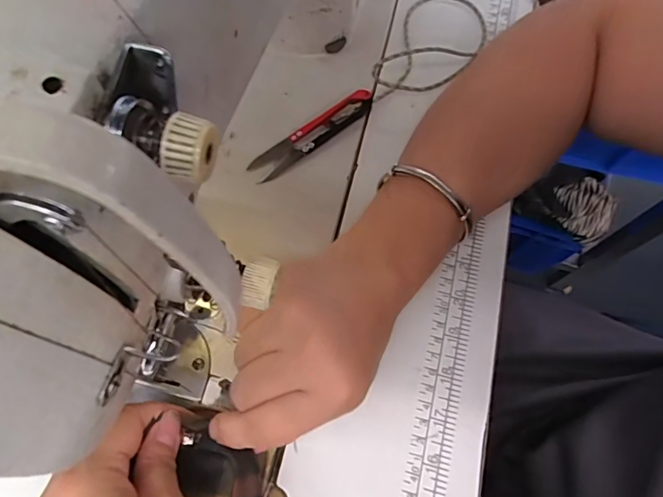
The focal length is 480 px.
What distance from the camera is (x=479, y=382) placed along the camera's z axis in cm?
29.8

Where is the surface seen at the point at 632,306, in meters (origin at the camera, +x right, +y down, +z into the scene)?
(0.627, 0.121, 1.062)

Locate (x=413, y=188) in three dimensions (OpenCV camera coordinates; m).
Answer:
(0.047, -0.035, 0.283)

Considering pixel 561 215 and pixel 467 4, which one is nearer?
pixel 467 4

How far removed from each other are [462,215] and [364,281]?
0.242 ft

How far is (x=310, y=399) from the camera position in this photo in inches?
8.64

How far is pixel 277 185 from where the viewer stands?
0.339m

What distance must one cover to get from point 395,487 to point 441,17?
1.160 feet

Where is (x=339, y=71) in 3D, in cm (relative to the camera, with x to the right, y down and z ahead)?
(0.6, -14.1, 38.5)

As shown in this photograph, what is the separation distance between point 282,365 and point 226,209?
146 millimetres

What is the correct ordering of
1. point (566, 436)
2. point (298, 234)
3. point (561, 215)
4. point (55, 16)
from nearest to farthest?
point (55, 16) → point (298, 234) → point (566, 436) → point (561, 215)

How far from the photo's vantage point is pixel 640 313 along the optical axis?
3.472ft

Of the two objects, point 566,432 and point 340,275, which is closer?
point 340,275

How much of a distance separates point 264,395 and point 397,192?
13.8cm

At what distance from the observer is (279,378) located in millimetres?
224

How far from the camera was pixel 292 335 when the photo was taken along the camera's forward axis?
0.731ft

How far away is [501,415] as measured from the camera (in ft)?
1.504

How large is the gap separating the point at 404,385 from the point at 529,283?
0.866 meters

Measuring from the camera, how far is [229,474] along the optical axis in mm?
238

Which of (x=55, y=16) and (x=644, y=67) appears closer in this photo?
(x=55, y=16)

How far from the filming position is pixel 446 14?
405 mm

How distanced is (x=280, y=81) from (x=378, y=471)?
0.283 meters

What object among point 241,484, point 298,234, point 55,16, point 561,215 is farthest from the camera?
point 561,215
